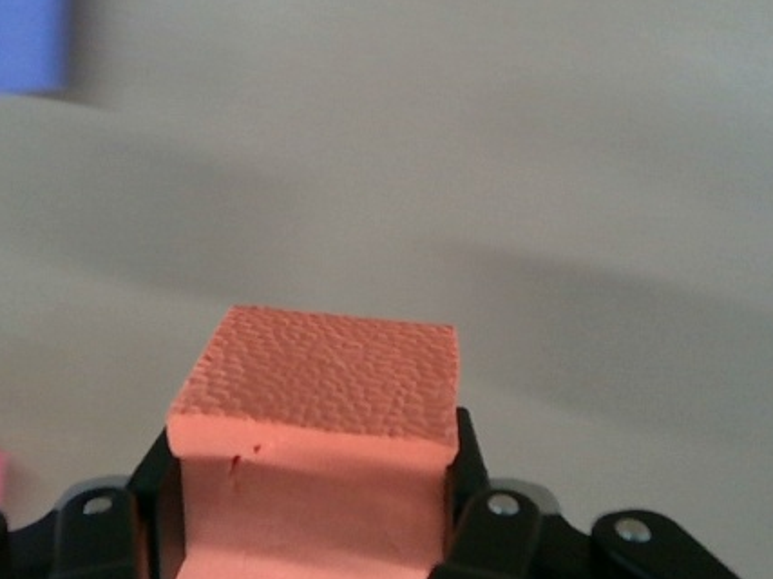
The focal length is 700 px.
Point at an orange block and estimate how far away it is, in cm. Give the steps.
Position in the image: (315, 438)
Edges: (182, 466), (445, 479)
Size in the image = sqrt((445 - 182)**2 + (479 - 466)**2) = 263 px
Physical size ~ 4.9 cm
Depth = focal length * physical size / size in the image = 700 * 4.9 / 263 = 13.0 cm
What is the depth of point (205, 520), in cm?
13.5
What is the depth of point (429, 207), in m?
0.326
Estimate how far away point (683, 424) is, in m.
0.334
